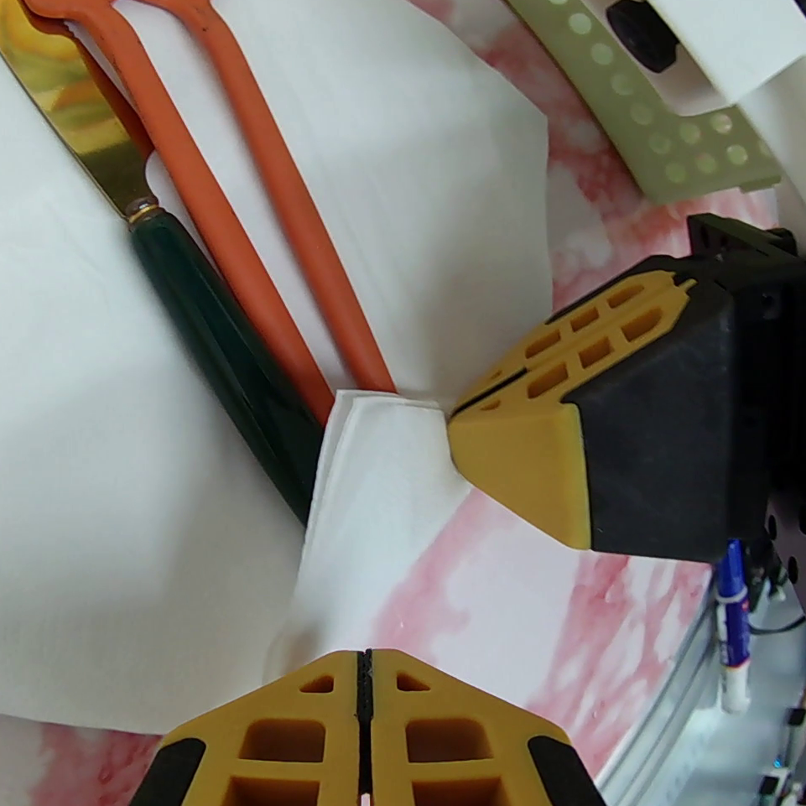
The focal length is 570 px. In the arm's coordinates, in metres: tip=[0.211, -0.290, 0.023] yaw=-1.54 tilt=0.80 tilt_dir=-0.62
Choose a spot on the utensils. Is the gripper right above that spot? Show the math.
Utensils: at (244, 236)
Where the gripper would land: (295, 633)
Error right in the picture ≈ -0.014 m
Error up in the picture ≈ 0.076 m
Picture right, in the arm's axes = (cos(yaw), sin(yaw)) = (cos(-1.54), sin(-1.54)) = (0.031, -1.000)
Picture up, in the arm's axes = (-sin(yaw), cos(yaw)) = (1.000, 0.031)
Move = error right × picture right + error up × picture up = -0.014 × (0.031, -1.000) + 0.076 × (1.000, 0.031) = (0.076, 0.016) m
Target = tip + move = (0.211, -0.290) + (0.076, 0.016) = (0.287, -0.274) m
Distance to move = √(0.076² + 0.016²) = 0.078 m
Lined up (within 0.02 m)? 0.078 ≥ 0.02, so no
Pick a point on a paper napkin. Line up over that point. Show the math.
Paper napkin: at (8, 464)
Where the gripper would land: (295, 633)
Error right in the picture ≈ -0.054 m
Error up in the picture ≈ 0.032 m
Picture right, in the arm's axes = (cos(yaw), sin(yaw)) = (cos(-1.54), sin(-1.54)) = (0.031, -1.000)
Picture up, in the arm's axes = (-sin(yaw), cos(yaw)) = (1.000, 0.031)
Move = error right × picture right + error up × picture up = -0.054 × (0.031, -1.000) + 0.032 × (1.000, 0.031) = (0.030, 0.055) m
Target = tip + move = (0.211, -0.290) + (0.030, 0.055) = (0.241, -0.235) m
Distance to move = √(0.030² + 0.055²) = 0.063 m
Lined up before the move (within 0.02 m)? 0.063 ≥ 0.02, so no
